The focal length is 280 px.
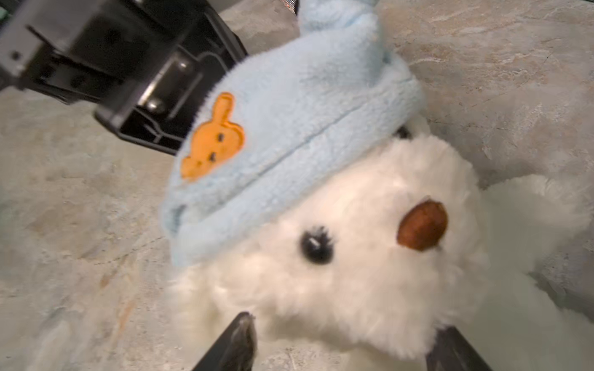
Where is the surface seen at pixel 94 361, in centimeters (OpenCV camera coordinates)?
(-15.8, 12.9, 26.2)

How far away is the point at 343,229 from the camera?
0.275ft

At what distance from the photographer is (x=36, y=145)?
42.6 cm

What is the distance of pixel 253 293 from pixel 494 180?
24.3 cm

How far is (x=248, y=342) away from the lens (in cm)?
9.5

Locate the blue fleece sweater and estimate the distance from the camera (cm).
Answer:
(293, 125), 8.4 cm

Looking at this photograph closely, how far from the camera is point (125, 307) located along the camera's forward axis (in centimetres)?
27.7

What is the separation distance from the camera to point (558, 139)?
0.785 feet

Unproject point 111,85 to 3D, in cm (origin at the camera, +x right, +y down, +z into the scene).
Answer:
(-7.7, -4.0, 13.0)

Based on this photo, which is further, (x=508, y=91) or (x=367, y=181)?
(x=508, y=91)

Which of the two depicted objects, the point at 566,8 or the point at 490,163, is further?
the point at 566,8

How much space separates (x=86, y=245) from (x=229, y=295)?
0.951 feet

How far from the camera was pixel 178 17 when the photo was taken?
11.7 cm

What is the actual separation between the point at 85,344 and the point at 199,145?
0.254m

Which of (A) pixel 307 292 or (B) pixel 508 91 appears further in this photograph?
(B) pixel 508 91

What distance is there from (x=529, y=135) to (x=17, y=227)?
1.785ft

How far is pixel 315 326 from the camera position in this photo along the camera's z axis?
0.094 m

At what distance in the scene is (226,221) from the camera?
0.304 ft
